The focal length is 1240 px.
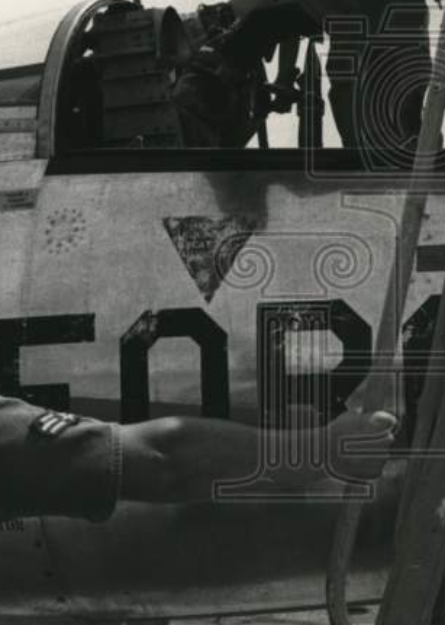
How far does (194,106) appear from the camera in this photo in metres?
3.72

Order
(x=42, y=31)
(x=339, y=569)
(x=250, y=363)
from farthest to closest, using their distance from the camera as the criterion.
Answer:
(x=42, y=31) > (x=250, y=363) > (x=339, y=569)

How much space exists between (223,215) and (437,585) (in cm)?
152

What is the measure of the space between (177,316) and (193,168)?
0.43m

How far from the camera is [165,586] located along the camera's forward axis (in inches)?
124

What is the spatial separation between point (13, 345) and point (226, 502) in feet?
2.22

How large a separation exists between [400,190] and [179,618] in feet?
4.15

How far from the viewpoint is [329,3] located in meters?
3.96

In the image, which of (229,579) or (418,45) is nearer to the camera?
(229,579)

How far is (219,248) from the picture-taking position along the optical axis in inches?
126

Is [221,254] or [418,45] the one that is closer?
[221,254]

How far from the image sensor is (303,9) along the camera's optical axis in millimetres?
3986

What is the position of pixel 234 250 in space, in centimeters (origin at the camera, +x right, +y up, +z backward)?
(3, 16, -319)

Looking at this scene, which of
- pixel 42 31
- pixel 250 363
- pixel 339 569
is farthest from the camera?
pixel 42 31

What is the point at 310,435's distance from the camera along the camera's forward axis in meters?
1.82

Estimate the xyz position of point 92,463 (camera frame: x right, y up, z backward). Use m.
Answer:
(-0.19, -0.22, -1.79)

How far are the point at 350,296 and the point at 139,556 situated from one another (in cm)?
84

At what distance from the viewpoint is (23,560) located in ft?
10.6

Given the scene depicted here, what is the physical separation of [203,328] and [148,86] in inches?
36.4

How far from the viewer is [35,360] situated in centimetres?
317

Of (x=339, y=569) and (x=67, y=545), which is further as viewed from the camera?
(x=67, y=545)

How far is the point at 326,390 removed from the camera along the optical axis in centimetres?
304

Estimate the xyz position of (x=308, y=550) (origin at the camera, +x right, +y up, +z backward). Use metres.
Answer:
(0.21, -0.60, -3.12)
